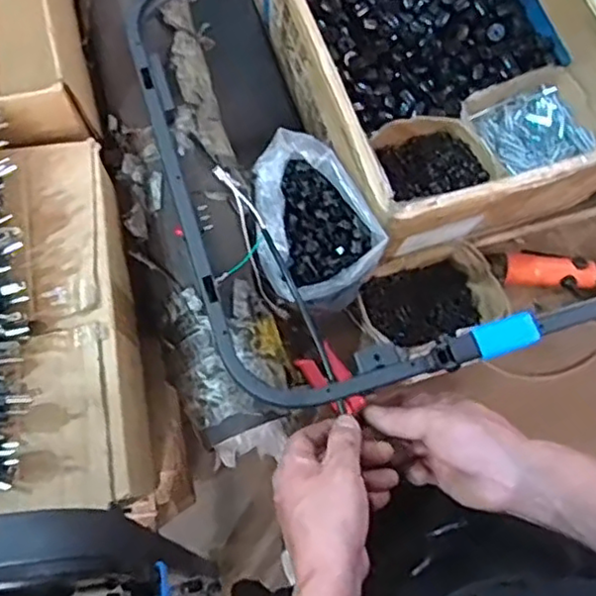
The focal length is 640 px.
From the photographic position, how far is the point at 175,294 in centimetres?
63.5

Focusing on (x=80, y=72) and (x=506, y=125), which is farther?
(x=506, y=125)

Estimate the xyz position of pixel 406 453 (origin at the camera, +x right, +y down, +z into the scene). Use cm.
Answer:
(10.3, 14.9, 65.3)

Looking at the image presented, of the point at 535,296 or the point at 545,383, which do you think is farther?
the point at 545,383

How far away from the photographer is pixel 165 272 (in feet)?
2.110

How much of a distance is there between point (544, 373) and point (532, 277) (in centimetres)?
72.2

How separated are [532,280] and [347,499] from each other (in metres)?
0.480

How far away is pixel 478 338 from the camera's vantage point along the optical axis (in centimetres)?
57.4

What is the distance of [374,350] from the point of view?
60.4 centimetres

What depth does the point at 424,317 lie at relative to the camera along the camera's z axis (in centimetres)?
83.0

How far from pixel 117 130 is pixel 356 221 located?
27.9cm

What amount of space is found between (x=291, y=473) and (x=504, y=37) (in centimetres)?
65.5

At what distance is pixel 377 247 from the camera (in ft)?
2.187

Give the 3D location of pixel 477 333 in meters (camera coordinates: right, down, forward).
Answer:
(0.153, 0.027, 0.576)

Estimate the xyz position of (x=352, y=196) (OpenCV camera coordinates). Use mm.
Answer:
(57, -113, 698)

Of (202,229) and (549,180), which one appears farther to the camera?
(549,180)

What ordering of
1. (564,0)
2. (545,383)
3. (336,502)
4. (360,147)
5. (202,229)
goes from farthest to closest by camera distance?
(545,383)
(564,0)
(360,147)
(202,229)
(336,502)

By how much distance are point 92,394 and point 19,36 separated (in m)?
0.632

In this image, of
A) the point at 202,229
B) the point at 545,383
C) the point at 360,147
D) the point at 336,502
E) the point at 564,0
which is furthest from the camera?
the point at 545,383

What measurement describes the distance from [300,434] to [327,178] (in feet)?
0.918

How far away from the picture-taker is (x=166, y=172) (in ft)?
2.056

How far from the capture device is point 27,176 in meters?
0.591

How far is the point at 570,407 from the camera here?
1516 millimetres
